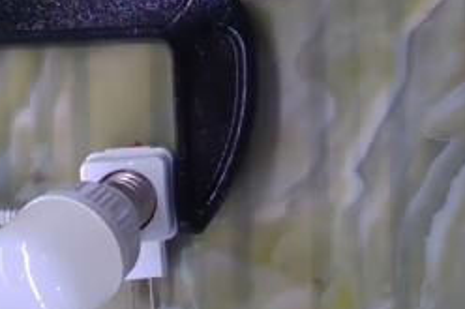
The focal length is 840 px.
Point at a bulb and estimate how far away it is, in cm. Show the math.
Position in the image: (55, 261)
Edges: (17, 215), (102, 305)
Size in pixels = √((102 − 17)² + (305 − 215)²) = 124 px
True size ≈ 4.7 cm
Depth = focal length × true size ÷ size in pixels = 840 × 4.7 ÷ 124 = 31.8 cm
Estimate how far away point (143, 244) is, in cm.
40.1
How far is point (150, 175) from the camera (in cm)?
38.0
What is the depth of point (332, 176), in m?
0.424
